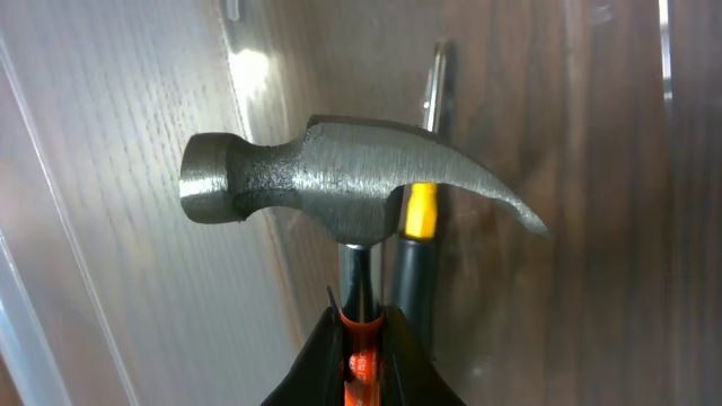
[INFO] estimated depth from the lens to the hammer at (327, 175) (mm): 71
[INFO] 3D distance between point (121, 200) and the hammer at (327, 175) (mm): 146
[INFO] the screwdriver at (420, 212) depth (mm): 142
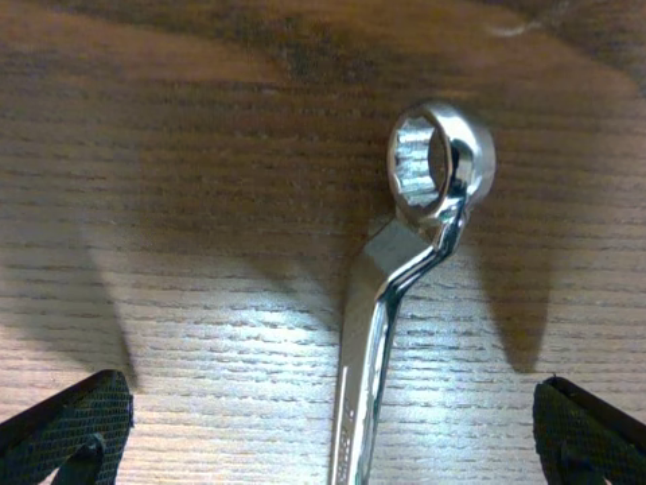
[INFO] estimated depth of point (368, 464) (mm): 114
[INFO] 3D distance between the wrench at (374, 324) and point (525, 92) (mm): 52
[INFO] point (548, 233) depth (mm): 86
